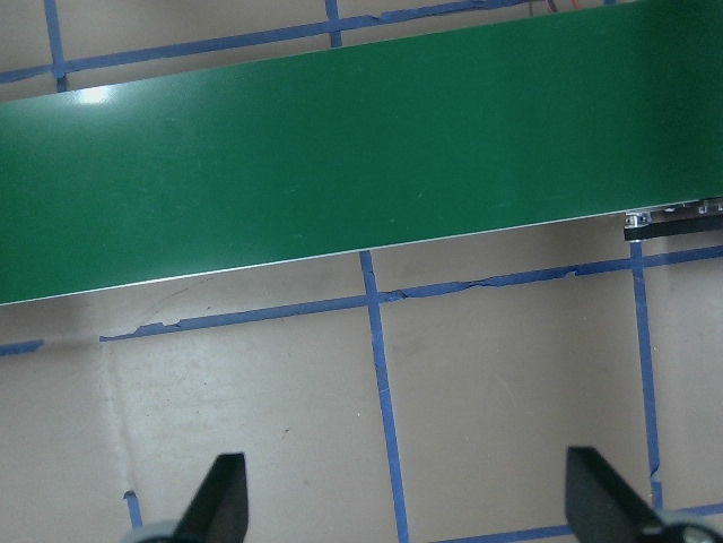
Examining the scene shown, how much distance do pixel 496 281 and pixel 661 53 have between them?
21.4 centimetres

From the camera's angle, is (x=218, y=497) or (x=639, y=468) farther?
(x=639, y=468)

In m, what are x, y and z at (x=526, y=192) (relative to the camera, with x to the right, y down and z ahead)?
(0.122, -0.059, 0.392)

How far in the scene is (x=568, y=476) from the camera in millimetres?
143

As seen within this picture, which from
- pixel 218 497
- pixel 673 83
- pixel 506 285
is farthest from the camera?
pixel 506 285

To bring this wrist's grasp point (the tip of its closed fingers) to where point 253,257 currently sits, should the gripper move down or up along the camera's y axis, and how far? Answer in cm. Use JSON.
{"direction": "up", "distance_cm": 6.8}

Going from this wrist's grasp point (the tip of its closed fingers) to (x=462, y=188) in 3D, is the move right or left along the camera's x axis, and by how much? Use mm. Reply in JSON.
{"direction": "right", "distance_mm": 62}

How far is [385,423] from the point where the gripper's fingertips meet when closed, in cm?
33.5

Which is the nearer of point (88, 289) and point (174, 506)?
point (88, 289)

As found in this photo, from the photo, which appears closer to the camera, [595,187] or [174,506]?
[595,187]

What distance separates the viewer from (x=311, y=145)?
0.392 metres

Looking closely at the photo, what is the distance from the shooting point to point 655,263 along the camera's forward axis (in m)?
0.469

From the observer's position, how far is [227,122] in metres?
0.391

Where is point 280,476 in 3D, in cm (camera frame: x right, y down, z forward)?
(-7.7, 19.1, 49.0)

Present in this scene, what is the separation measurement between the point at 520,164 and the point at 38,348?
0.448m

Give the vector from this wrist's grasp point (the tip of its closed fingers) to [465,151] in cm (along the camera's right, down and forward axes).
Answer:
(6.4, -14.7, 23.1)

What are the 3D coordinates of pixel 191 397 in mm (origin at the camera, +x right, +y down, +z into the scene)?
(-158, 116, 483)

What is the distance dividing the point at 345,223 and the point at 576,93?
7.72 inches

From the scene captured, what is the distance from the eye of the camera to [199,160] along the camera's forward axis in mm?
394

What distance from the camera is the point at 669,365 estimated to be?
478mm

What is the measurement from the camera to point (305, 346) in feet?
1.568

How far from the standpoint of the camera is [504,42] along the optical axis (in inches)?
15.13

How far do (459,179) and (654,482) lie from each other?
1.135 feet

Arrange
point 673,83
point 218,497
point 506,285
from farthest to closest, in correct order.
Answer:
point 506,285, point 673,83, point 218,497

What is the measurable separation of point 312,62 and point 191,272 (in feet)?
0.591

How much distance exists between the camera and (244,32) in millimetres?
452

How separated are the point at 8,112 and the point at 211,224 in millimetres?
173
